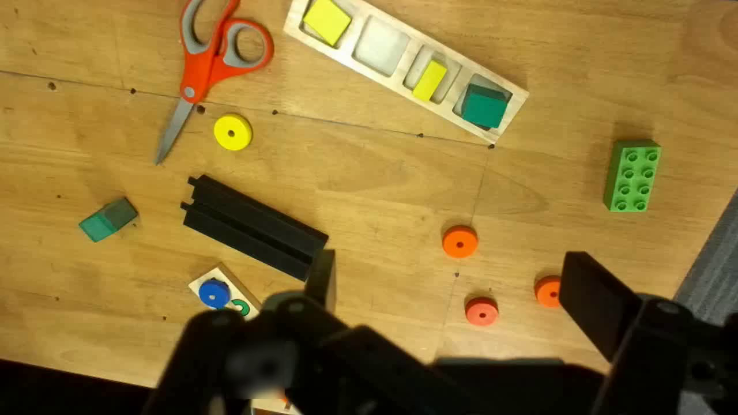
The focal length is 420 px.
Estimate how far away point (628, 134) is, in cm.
38.3
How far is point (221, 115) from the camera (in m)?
0.424
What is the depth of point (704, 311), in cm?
148.8
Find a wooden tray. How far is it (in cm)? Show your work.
Position in the image: (404, 62)
Edge pixels: (388, 88), (419, 31)
Apparent size = √((419 - 388)² + (88 - 31)²) = 65 px
Real size ≈ 5.3 cm
Depth = focal length × real size / apparent size = 420 × 5.3 / 65 = 34.2 cm
